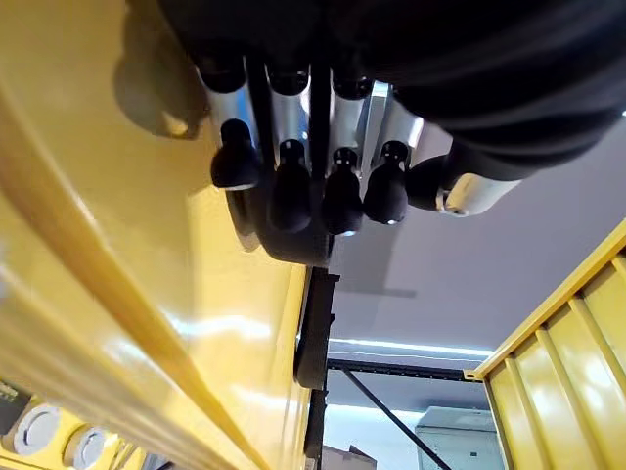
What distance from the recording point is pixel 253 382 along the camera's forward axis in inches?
8.26

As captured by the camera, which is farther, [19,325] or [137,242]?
[137,242]

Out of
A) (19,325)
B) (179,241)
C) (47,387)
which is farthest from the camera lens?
(179,241)

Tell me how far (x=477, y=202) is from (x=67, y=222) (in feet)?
0.36

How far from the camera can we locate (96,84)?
74 millimetres

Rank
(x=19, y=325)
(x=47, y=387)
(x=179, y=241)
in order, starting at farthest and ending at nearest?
(x=179, y=241)
(x=47, y=387)
(x=19, y=325)

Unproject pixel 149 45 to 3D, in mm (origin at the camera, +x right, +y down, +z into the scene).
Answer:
(-51, -61, 90)

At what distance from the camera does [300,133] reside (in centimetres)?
9.0

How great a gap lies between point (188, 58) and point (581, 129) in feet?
0.39

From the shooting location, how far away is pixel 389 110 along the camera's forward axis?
0.09 meters

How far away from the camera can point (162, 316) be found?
4.18 inches

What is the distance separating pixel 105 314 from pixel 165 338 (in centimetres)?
3.0

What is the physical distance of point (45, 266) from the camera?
0.217 feet

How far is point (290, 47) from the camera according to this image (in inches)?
2.78

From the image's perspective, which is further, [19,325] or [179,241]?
[179,241]

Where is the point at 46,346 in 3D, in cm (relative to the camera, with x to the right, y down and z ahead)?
(-6.6, 2.2, 7.4)

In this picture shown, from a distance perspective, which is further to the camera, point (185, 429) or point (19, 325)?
point (185, 429)

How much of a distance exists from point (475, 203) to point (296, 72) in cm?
6.5

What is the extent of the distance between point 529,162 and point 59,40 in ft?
0.35

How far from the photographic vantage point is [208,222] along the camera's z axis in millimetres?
134

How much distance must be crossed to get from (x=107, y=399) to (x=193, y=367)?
3.5 centimetres

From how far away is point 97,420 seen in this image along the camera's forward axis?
10.7 centimetres

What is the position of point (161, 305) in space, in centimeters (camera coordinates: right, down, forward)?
(-5.5, 1.8, 10.5)
